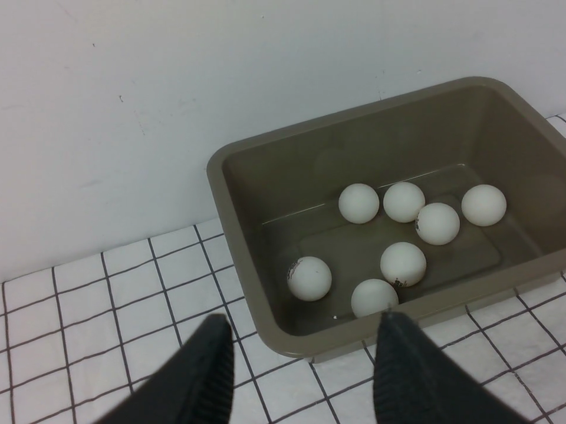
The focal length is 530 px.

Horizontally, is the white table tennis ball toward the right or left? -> right
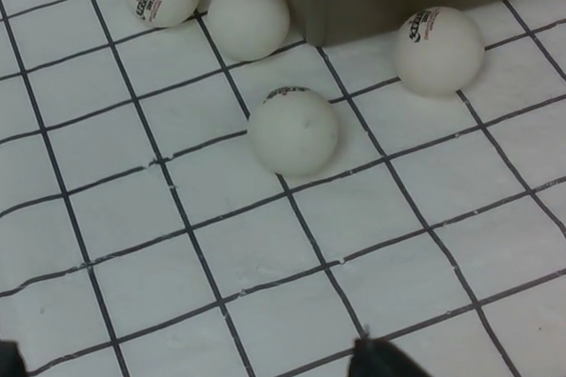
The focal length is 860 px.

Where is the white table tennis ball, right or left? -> right
